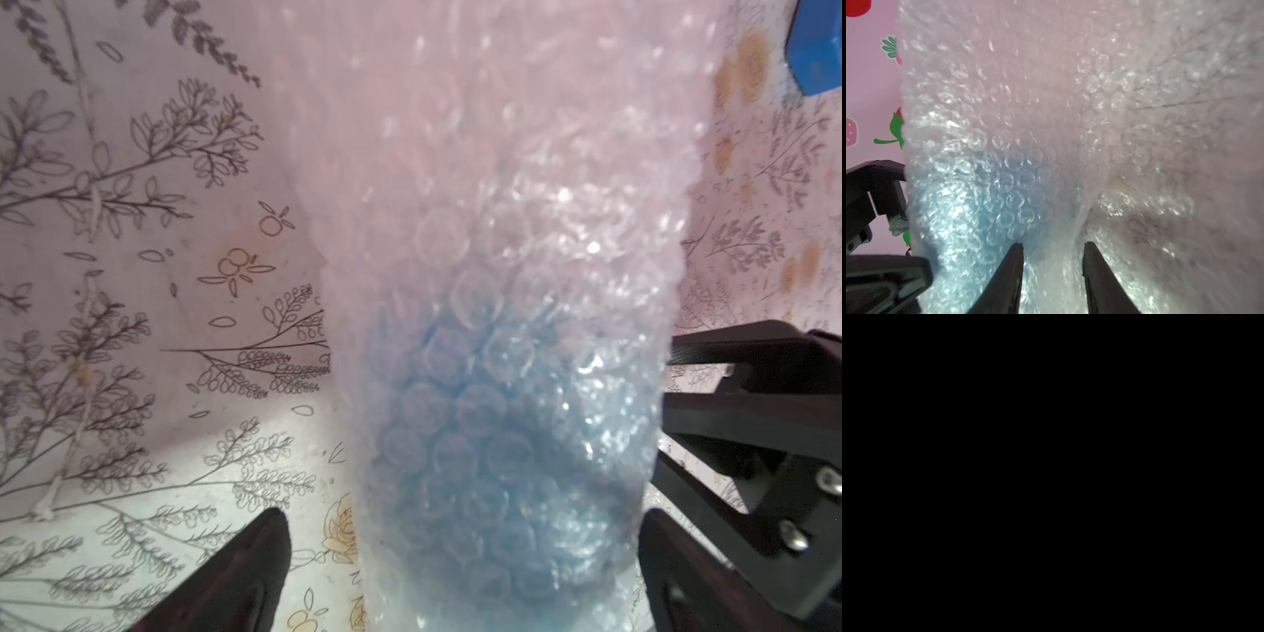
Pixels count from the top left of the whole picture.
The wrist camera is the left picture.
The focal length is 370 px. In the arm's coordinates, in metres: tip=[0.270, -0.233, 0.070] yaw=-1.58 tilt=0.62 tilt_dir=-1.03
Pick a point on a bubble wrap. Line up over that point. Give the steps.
Bubble wrap: at (495, 193)
Spot straight below the gripper: (393, 424)
Error right in the picture ≈ -0.009 m, ignoring height (the point only appears right of the landing spot because of the viewpoint)
Error up in the picture ≈ 0.073 m
Picture right, in the arm's axes = (cos(yaw), sin(yaw)) = (cos(-1.58), sin(-1.58)) = (-0.009, -1.000)
Picture up, in the arm's axes = (-sin(yaw), cos(yaw)) = (1.000, -0.009)
Move = error right × picture right + error up × picture up = -0.009 × (-0.009, -1.000) + 0.073 × (1.000, -0.009) = (0.073, 0.008) m
New position = tip + move = (0.270, -0.233) + (0.073, 0.008) = (0.343, -0.225) m
Distance to move = √(0.073² + 0.008²) = 0.073 m
Lined up before the move (within 0.02 m)? 0.073 ≥ 0.02, so no
